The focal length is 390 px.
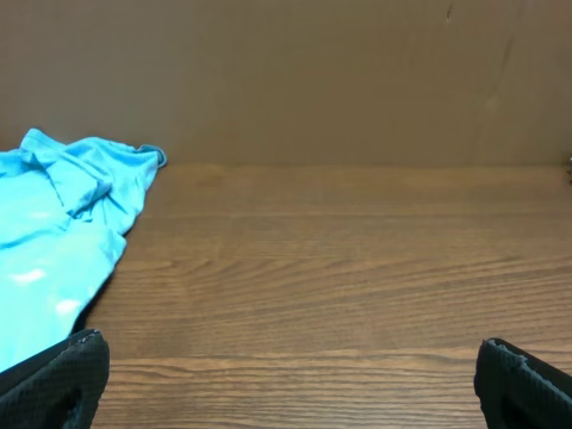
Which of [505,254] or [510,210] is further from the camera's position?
[510,210]

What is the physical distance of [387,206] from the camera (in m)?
0.510

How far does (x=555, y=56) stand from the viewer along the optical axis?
0.542 m

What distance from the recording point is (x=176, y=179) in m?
0.568

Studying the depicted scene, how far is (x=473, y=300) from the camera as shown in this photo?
355 mm

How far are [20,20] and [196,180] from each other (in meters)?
0.293

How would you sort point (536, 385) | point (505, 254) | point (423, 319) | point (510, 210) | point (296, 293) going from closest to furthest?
point (536, 385) → point (423, 319) → point (296, 293) → point (505, 254) → point (510, 210)

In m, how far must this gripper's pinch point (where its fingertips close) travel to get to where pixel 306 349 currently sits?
0.222

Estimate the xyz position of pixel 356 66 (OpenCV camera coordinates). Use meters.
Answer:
(0.100, -0.208, 0.539)

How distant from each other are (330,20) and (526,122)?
35.1cm

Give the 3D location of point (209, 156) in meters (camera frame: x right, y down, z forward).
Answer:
(-0.120, -0.090, 0.609)

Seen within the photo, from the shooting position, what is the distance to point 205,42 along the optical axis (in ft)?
1.693

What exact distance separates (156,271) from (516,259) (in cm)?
38.0

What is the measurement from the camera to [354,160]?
2.040 ft

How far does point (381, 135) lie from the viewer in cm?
60.0

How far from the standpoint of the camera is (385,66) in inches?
21.27

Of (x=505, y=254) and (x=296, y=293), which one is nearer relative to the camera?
(x=296, y=293)

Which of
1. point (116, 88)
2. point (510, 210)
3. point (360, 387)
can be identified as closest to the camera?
point (360, 387)

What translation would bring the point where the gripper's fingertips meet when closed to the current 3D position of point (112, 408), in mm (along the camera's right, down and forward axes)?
(-118, 96, 165)

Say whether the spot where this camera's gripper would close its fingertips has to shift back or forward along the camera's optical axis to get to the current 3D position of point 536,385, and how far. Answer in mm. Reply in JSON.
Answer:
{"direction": "back", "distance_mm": 24}

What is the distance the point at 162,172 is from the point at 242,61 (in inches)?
7.92

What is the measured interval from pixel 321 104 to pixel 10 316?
44.7 cm

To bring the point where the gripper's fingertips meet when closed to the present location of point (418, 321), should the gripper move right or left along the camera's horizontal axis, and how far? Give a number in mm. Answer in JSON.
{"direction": "right", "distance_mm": 114}

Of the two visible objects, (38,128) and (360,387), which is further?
(38,128)

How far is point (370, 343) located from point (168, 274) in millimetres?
201

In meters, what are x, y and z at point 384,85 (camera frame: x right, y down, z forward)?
(0.143, -0.187, 0.556)

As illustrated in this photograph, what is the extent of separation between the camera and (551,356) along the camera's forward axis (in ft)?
0.985
